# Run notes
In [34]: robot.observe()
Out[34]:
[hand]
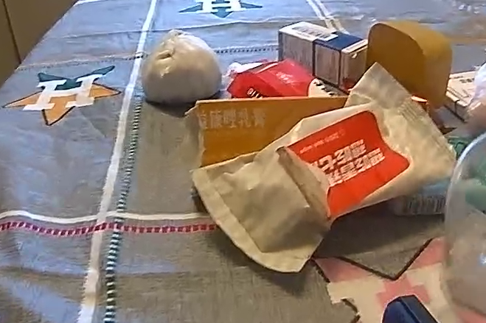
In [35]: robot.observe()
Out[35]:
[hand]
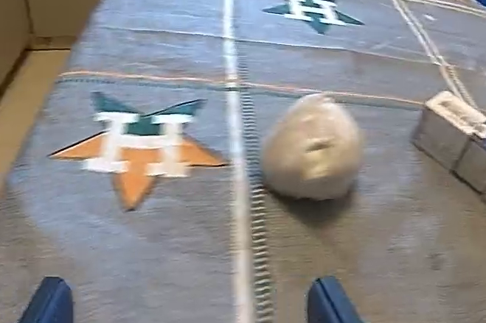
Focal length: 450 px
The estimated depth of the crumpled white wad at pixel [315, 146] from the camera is 224 mm.
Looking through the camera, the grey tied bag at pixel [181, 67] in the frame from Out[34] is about 318 mm away.
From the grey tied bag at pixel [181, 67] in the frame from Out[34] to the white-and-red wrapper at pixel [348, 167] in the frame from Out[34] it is 156 mm.
